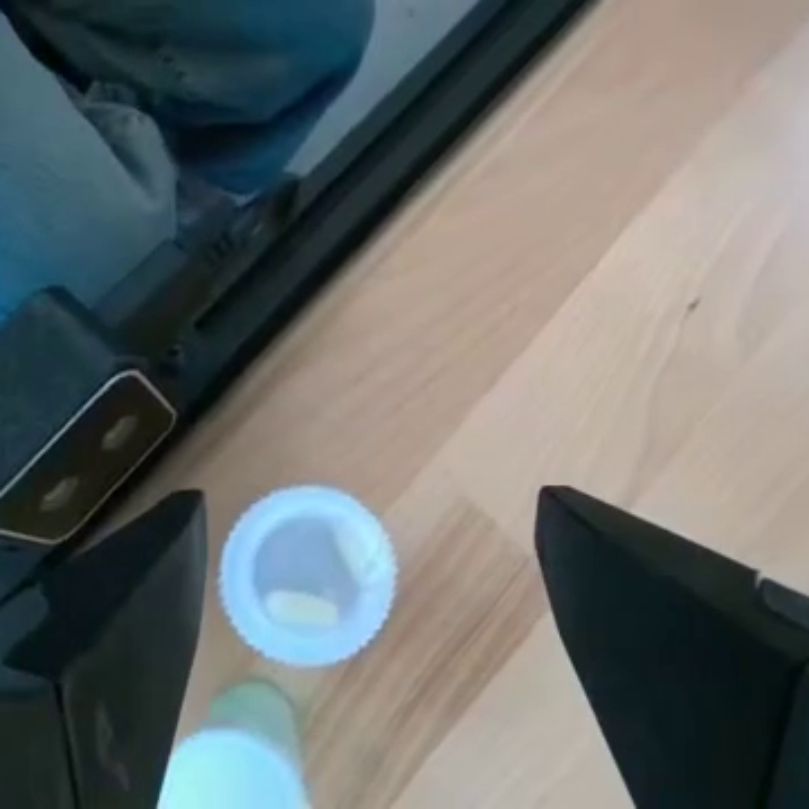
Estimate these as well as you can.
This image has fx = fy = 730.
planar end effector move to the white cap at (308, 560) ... 0.5 inches to the left and 0.6 inches down
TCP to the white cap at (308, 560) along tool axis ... 0.6 inches
